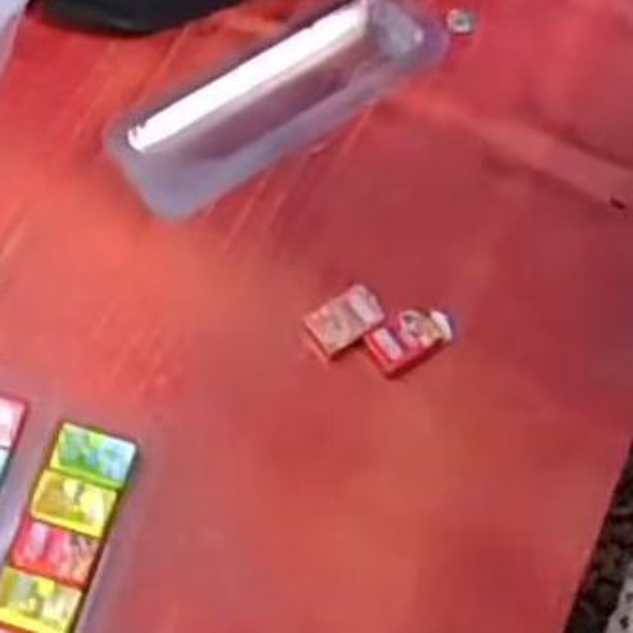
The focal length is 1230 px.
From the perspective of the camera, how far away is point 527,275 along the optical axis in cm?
46.1

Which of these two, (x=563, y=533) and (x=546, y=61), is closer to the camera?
(x=563, y=533)

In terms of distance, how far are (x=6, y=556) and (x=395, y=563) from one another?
0.13 meters

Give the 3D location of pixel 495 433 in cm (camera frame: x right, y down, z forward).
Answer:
(6.2, 4.0, 43.2)

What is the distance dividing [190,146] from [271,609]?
16.9 cm

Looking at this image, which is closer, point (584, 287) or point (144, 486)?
point (144, 486)

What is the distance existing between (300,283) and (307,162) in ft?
0.16

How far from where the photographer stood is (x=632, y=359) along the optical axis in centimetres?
44.4

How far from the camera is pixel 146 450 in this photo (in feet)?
1.34

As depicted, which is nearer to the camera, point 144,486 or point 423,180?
point 144,486

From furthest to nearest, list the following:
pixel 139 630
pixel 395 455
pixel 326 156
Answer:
pixel 326 156, pixel 395 455, pixel 139 630

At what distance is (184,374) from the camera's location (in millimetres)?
428

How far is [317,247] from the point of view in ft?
1.50

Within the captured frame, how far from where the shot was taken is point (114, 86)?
474 millimetres

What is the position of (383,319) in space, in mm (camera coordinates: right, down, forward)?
(24, 1, 438)

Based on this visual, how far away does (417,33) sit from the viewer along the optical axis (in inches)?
19.47

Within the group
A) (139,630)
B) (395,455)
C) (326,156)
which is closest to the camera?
(139,630)

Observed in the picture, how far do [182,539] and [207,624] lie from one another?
28 millimetres

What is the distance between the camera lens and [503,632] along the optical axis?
40.3 cm

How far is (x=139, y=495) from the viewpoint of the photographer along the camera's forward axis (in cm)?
40.3

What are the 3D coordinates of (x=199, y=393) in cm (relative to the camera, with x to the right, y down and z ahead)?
(-4.1, 2.7, 42.6)

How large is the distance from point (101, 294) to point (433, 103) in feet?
0.50

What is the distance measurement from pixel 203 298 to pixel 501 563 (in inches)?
5.40
